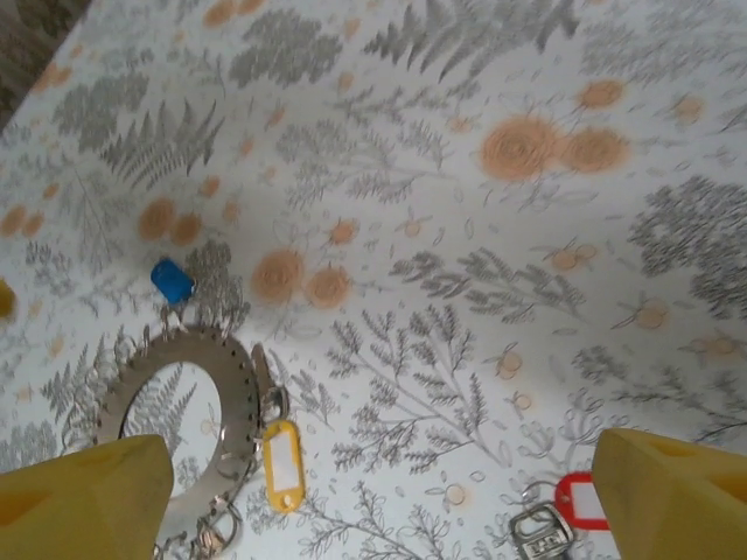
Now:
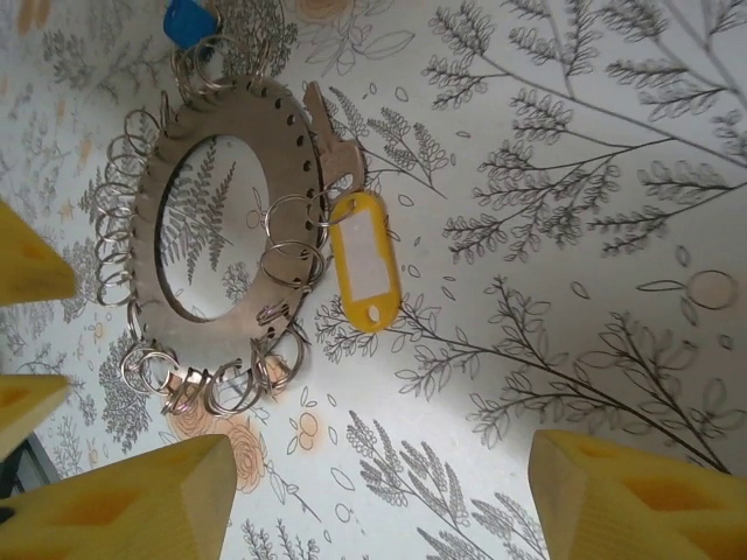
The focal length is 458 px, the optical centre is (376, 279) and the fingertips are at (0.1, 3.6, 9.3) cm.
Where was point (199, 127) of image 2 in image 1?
[170, 353]
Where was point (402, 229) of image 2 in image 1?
[308, 446]
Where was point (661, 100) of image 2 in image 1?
[435, 396]
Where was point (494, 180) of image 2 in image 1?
[360, 424]
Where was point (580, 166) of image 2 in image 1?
[401, 423]
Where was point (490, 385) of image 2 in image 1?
[354, 548]
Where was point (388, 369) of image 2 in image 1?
[293, 538]
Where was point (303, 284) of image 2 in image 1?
[240, 477]
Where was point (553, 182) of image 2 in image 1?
[388, 430]
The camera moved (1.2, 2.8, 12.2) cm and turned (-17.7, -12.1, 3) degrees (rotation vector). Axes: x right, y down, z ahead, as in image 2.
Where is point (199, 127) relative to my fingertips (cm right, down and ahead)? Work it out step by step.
Match in image 1: (170, 353)
Lens distortion: small
Without the rotation = (170, 353) rotated by (17.7, 12.1, -3) degrees = (279, 217)
Shift in y = 217 - 127 = 90 px
Pixels from centre = 217 - 279 = -62 px
Depth = (focal length * move down - pixels from centre * move ahead) / shift = (458 * 2.8 - (-62) * 12.2) / 90 = (1282.4 - (-756.4)) / 90 = 2038.8 / 90 = 22.7 cm
Right of the camera = (x - centre x) * depth / focal length = (199 - 376) * 22.7 / 458 = -8.8 cm
Down from the camera = (y - centre y) * depth / focal length = (127 - 279) * 22.7 / 458 = -7.5 cm
From the fingertips = (right, down, depth) - fingertips = (-8.8, -7.5, 22.7) - (0.1, 3.6, 9.3) = (-8.9, -11.1, 13.4) cm
Between the fingers? no
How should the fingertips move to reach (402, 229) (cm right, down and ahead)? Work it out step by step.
Match in image 1: (308, 446)
Lens distortion: small
Without the rotation = (308, 446) rotated by (17.7, 12.1, -3) degrees = (412, 297)
Shift in y = 297 - 229 = 68 px
Pixels from centre = 297 - 279 = 18 px
Depth = (focal length * move down - pixels from centre * move ahead) / shift = (458 * 2.8 - 18 * 12.2) / 68 = (1282.4 - 219.6) / 68 = 1062.8 / 68 = 15.6 cm
Right of the camera = (x - centre x) * depth / focal length = (402 - 376) * 15.6 / 458 = 0.9 cm
Down from the camera = (y - centre y) * depth / focal length = (229 - 279) * 15.6 / 458 = -1.7 cm
From the fingertips = (right, down, depth) - fingertips = (0.9, -1.7, 15.6) - (0.1, 3.6, 9.3) = (0.8, -5.3, 6.3) cm
Between the fingers? no
